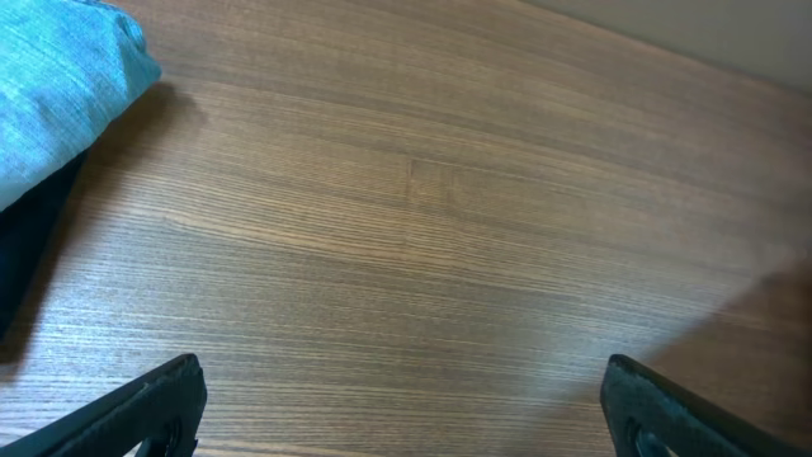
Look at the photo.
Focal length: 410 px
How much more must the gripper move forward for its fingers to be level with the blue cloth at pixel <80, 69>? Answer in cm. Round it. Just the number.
18
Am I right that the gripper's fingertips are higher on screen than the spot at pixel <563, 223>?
no
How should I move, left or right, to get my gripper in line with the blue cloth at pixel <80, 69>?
left
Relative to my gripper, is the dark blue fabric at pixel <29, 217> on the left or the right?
left
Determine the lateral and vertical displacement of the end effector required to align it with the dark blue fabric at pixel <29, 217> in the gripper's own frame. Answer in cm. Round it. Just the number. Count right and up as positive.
-21, -2
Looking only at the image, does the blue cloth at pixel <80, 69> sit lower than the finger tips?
no
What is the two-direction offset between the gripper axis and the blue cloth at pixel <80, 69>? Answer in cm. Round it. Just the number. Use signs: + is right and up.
-19, 5
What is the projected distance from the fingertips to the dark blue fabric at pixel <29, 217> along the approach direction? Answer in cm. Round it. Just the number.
14
